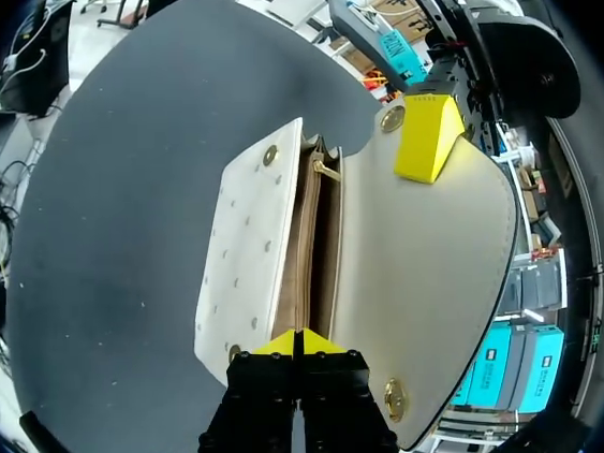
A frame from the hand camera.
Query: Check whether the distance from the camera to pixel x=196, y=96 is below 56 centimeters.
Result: yes
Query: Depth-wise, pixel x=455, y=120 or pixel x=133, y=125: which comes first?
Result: It looks like pixel x=455, y=120 is nearer.
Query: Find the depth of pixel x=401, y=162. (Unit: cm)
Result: About 9.0 centimeters.
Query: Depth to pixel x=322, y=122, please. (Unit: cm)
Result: Maybe 38.2 centimeters.
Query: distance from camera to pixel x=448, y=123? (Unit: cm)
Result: Close to 7.2 centimeters.
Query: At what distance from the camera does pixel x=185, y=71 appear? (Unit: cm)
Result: Estimated at 22.4 centimeters.
